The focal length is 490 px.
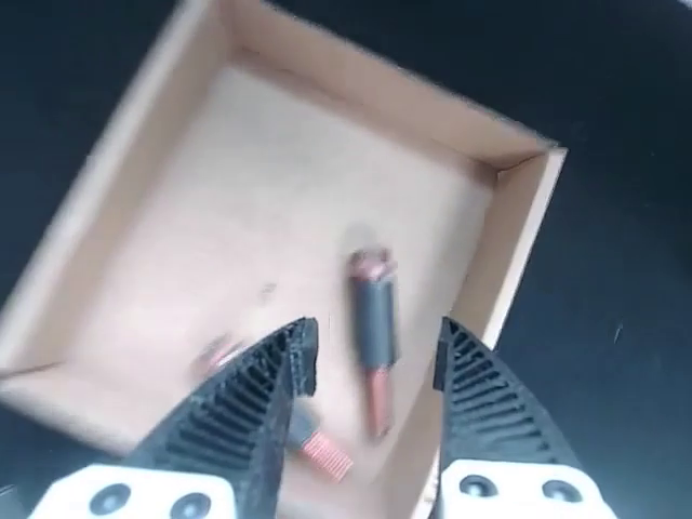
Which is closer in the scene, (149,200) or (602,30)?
(149,200)

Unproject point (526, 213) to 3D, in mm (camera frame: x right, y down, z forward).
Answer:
(73, -15, 194)

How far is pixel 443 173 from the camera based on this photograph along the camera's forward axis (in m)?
0.223

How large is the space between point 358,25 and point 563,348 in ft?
0.590

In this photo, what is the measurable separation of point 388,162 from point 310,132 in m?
0.037

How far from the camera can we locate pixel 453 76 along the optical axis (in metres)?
0.231

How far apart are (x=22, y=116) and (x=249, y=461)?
19.0cm

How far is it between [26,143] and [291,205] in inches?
4.38

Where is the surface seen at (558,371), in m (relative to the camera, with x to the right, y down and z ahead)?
(0.103, 0.057, 0.234)

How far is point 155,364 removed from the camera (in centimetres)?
20.2

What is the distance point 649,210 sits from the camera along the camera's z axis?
243 mm

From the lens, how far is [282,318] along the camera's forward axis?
0.212 metres

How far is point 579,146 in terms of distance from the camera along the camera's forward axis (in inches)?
9.43

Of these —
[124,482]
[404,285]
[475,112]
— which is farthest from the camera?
[404,285]

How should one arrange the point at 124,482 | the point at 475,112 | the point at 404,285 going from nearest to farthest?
the point at 124,482
the point at 475,112
the point at 404,285

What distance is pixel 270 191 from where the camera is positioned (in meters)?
0.214

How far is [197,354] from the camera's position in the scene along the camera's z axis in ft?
0.675

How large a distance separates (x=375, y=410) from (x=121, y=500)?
0.486 feet

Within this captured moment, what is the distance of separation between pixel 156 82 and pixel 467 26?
14.8cm

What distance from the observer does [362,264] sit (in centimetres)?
21.0

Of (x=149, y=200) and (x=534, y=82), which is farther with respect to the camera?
(x=534, y=82)

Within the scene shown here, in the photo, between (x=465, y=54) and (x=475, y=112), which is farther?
(x=465, y=54)

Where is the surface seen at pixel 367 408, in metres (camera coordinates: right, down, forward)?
(0.011, 0.067, 0.212)
